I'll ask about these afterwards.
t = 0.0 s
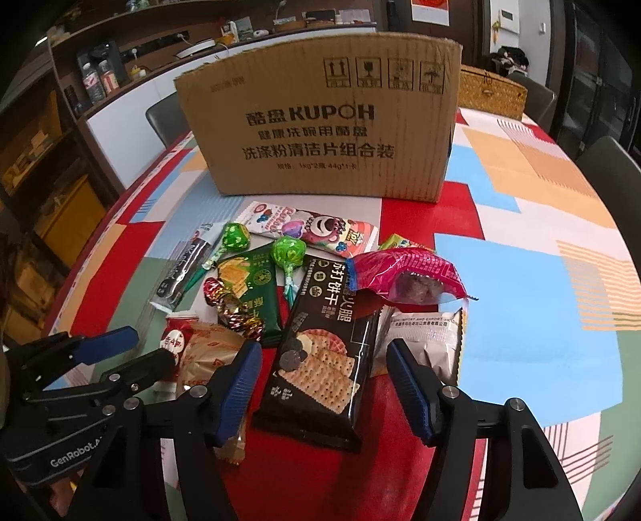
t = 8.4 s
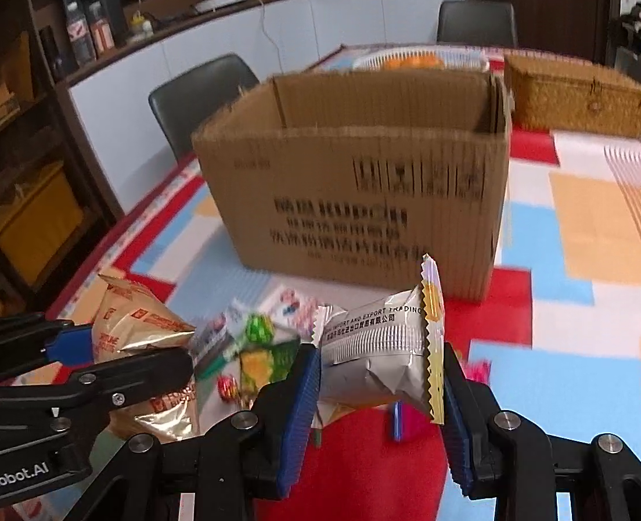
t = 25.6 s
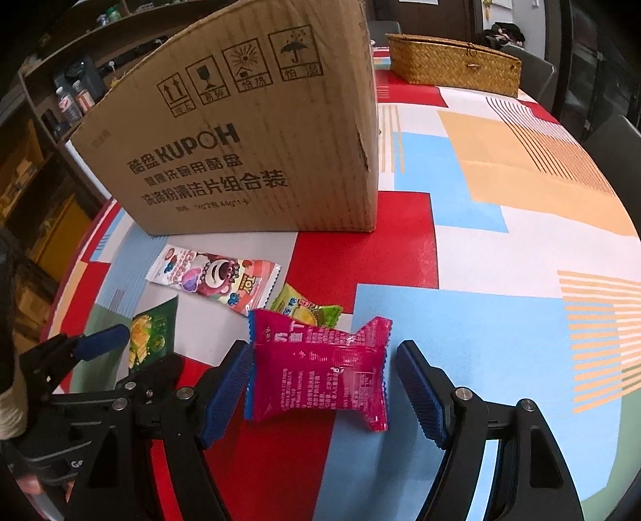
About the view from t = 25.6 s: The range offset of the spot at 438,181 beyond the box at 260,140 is seven centimetres.
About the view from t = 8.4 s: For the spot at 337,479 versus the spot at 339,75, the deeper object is the spot at 339,75.
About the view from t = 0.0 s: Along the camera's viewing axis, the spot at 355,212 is twenty-one centimetres out.
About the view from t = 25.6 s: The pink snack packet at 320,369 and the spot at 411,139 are twenty-three centimetres apart.
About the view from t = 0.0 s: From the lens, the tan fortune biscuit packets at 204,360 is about twelve centimetres away.
